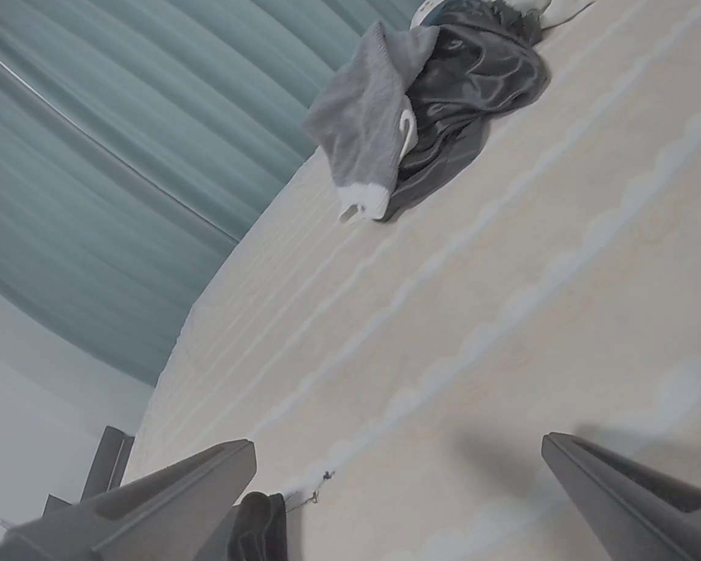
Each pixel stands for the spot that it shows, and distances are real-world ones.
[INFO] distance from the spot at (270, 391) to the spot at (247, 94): 1.469 metres
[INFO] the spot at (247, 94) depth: 1.329 metres
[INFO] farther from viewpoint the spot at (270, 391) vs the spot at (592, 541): the spot at (270, 391)
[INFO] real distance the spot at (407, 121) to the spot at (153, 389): 2.898 metres
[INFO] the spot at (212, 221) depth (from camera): 1.679 metres
